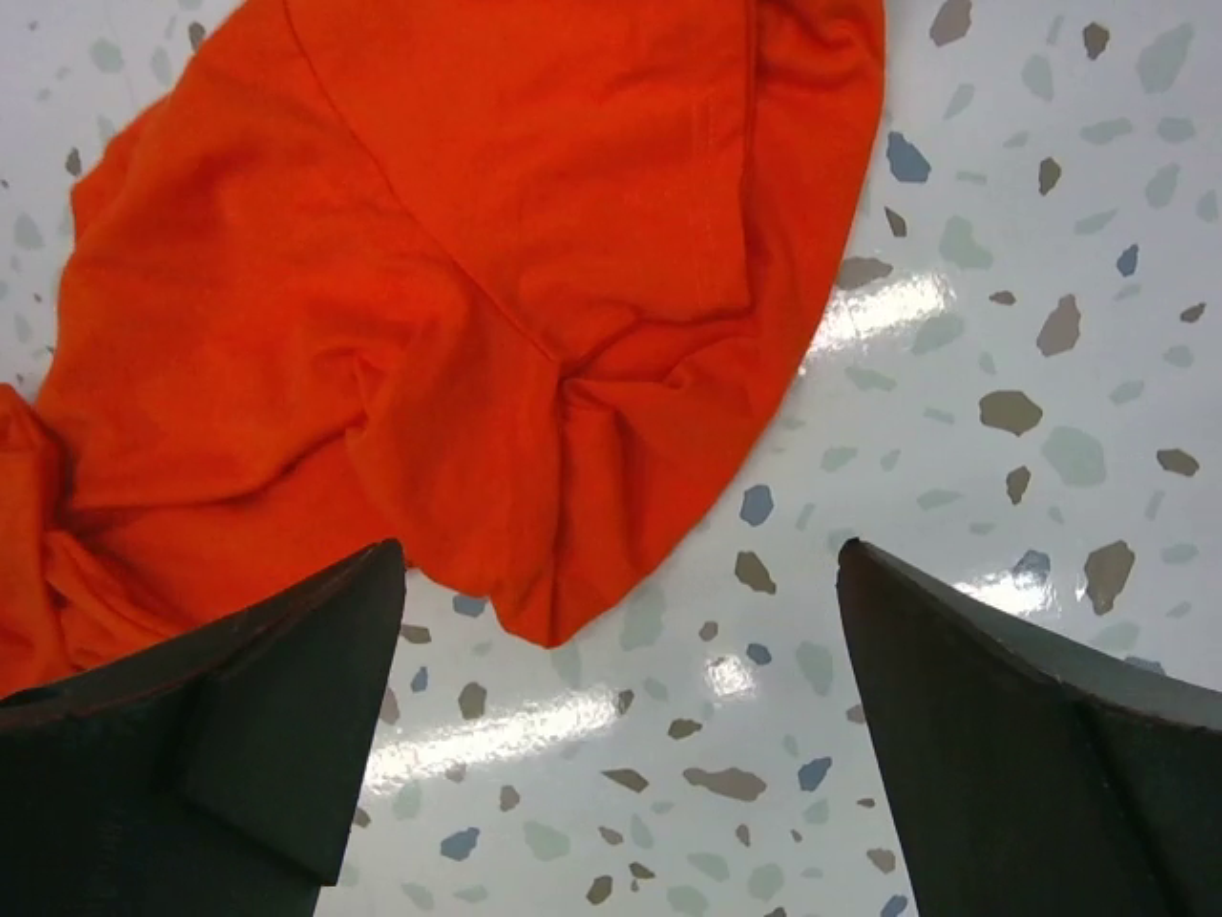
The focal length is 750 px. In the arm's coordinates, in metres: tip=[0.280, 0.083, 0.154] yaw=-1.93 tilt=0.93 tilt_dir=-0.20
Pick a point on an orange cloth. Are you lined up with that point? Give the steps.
Orange cloth: at (455, 277)
Where the gripper would land, going straight down: (701, 530)
Error right in the image: about -0.085 m
Error up in the image: about 0.093 m
Image right, in the arm's axes = (cos(yaw), sin(yaw)) = (cos(-1.93), sin(-1.93)) = (-0.352, -0.936)
Image up, in the arm's axes = (-sin(yaw), cos(yaw)) = (0.936, -0.352)
Move = error right * image right + error up * image up = -0.085 * (-0.352, -0.936) + 0.093 * (0.936, -0.352) = (0.117, 0.047) m
New position = tip + move = (0.280, 0.083) + (0.117, 0.047) = (0.397, 0.130) m
Distance to move = sqrt(0.117^2 + 0.047^2) = 0.126 m
Lined up (within 0.02 m)? 0.126 >= 0.02, so no
